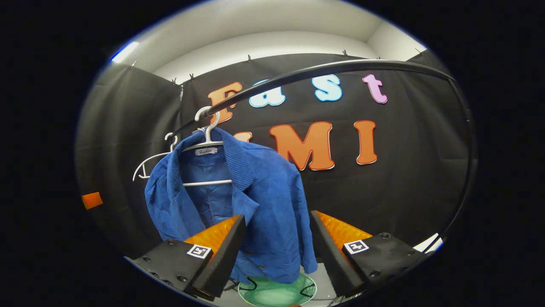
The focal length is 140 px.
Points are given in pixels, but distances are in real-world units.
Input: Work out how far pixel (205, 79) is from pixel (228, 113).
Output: about 19.2 in
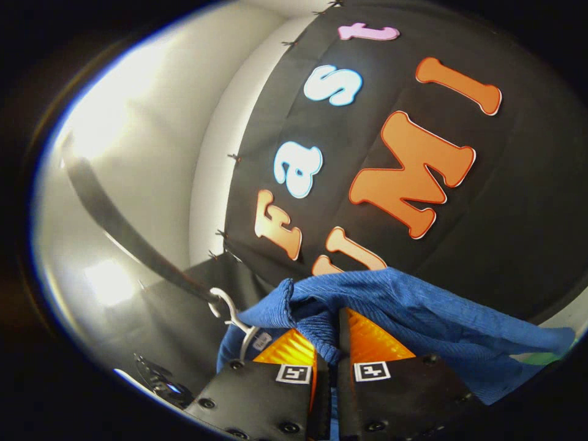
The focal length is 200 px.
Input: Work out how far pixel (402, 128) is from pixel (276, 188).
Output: about 23.8 in
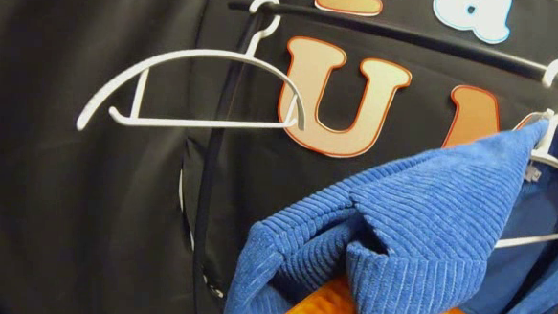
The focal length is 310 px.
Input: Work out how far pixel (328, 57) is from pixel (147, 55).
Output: about 17.8 in
